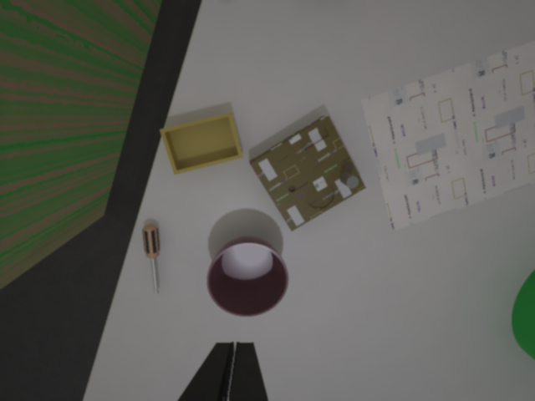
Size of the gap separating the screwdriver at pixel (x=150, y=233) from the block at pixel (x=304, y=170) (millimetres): 165 millimeters
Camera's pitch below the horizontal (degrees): 74°
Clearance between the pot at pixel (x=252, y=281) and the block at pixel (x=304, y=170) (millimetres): 33 millimeters
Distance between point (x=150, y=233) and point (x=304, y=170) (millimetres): 237 millimeters
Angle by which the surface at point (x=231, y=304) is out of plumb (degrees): 6°
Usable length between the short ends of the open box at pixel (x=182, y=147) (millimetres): 86 millimeters
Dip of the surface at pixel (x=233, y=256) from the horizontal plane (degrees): 0°
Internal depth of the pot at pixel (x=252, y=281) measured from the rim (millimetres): 59 millimeters
